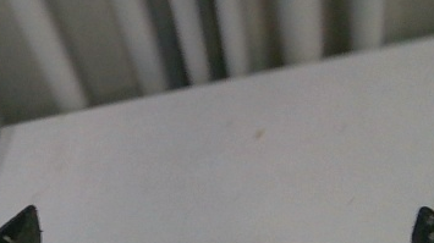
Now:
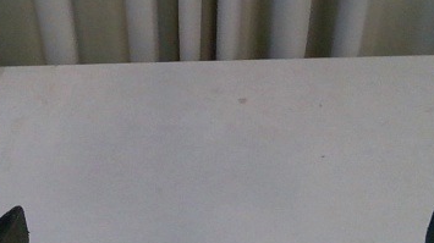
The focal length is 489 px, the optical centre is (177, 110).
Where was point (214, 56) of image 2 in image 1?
[225, 72]
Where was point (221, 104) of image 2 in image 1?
[238, 141]
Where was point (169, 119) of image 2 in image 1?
[185, 170]
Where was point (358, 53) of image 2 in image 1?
[381, 41]
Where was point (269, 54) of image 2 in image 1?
[283, 59]
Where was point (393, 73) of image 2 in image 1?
[422, 65]
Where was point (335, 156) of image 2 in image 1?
[365, 198]
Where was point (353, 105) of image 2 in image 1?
[381, 120]
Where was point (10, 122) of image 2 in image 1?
[27, 200]
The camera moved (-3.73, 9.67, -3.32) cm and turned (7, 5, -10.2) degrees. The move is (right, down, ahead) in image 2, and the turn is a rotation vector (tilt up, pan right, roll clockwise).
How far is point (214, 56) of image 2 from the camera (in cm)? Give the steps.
Same point in image 1: (225, 72)
Lens distortion: small
Corrected for the turn = (225, 72) rotated by (-7, -5, 10.2) degrees = (183, 137)
Shift in y = 137 − 56 = 81 px
Pixels from centre = 137 − 110 = 27 px
Depth = (focal length × move down − pixels from centre × move ahead) ÷ shift = (489 × 9.67 − 27 × (-3.32)) ÷ 81 = (4728.63 − (-89.64)) ÷ 81 = 4818.27 ÷ 81 = 59.5 cm
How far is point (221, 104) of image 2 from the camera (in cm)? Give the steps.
Same point in image 1: (238, 141)
Lens distortion: small
Corrected for the turn = (238, 141) rotated by (-7, -5, 10.2) degrees = (184, 208)
Shift in y = 208 − 104 = 104 px
Pixels from centre = 208 − 110 = 98 px
Depth = (focal length × move down − pixels from centre × move ahead) ÷ shift = (489 × 9.67 − 98 × (-3.32)) ÷ 104 = (4728.63 − (-325.36)) ÷ 104 = 5053.99 ÷ 104 = 48.6 cm
